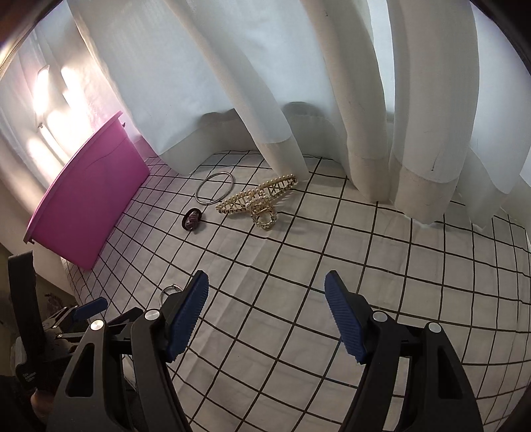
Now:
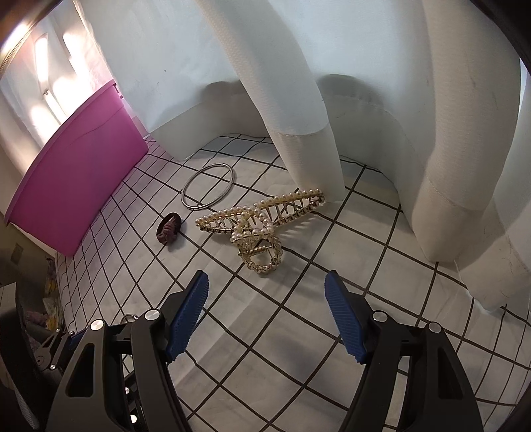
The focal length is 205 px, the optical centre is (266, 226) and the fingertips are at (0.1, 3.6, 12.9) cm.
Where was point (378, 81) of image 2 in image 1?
[319, 103]
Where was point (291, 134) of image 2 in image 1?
[271, 143]
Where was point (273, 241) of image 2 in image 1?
[270, 207]
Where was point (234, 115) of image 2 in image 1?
[224, 136]
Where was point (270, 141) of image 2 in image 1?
[255, 151]
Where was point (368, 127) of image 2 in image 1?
[318, 132]
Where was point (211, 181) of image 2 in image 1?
[217, 184]
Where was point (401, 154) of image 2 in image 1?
[339, 144]
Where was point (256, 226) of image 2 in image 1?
[259, 197]
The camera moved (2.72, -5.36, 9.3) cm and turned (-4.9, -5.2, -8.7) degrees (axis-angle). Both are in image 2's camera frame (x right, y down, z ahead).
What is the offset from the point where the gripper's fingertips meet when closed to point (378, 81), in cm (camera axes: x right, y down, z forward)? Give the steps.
In image 1: (319, 103)
Lens distortion: too large to triangulate
Depth by eye ≈ 11.2 cm
Right of the camera ≈ 8.8 cm
Down from the camera ≈ -11.3 cm
Offset = (right, down, depth) - fingertips = (8.8, -11.3, 11.2) - (0.1, 3.6, 12.9) = (8.7, -14.9, -1.7) cm
Would closing now pinch that exact spot? no
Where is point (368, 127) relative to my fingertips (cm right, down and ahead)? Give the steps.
In image 1: (318, 132)
Lens distortion: too large to triangulate
Depth by eye ≈ 15.4 cm
Right of the camera ≈ 9.3 cm
Down from the camera ≈ -9.0 cm
Offset = (right, down, depth) - fingertips = (9.3, -9.0, 15.4) - (0.1, 3.6, 12.9) = (9.2, -12.6, 2.5) cm
Would closing now pinch that exact spot? no
